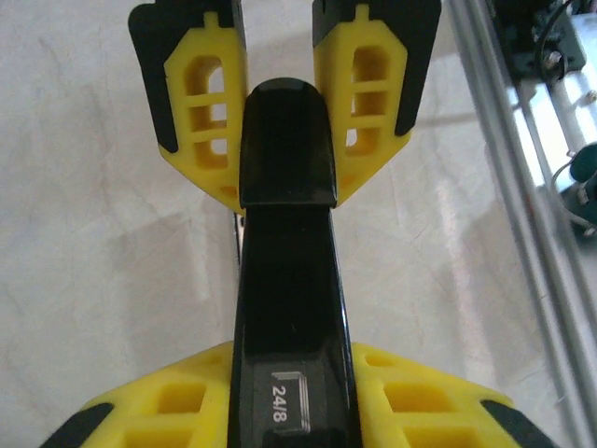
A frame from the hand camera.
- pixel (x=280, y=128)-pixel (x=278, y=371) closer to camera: Pixel (x=278, y=371)
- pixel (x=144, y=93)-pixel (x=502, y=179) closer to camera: Pixel (x=502, y=179)
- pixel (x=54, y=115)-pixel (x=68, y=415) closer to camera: Pixel (x=68, y=415)
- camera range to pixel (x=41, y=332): 30.8 cm
